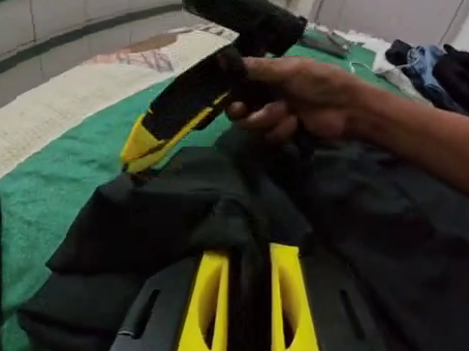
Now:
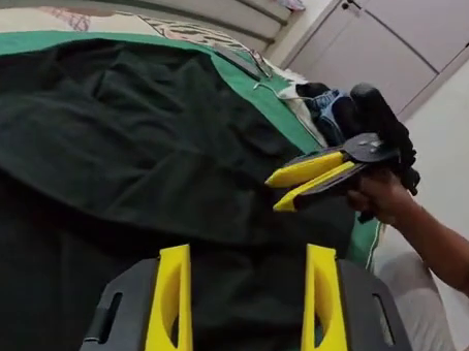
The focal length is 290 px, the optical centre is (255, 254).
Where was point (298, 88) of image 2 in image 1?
[388, 56]
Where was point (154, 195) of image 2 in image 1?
[414, 266]
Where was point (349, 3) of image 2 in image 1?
out of view
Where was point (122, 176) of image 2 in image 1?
[384, 258]
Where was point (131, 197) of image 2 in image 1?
[404, 278]
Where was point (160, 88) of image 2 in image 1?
hidden
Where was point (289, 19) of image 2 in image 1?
out of view
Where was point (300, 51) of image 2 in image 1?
out of view
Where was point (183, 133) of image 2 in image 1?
[377, 175]
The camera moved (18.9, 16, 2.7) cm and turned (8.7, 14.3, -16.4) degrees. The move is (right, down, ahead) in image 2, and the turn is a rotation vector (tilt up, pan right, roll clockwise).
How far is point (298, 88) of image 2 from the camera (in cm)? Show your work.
In image 1: (388, 56)
Lens distortion: too large to triangulate
Depth by eye ≈ 79.6 cm
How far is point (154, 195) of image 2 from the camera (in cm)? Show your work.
In image 1: (414, 266)
Lens distortion: too large to triangulate
Depth by eye ≈ 29.2 cm
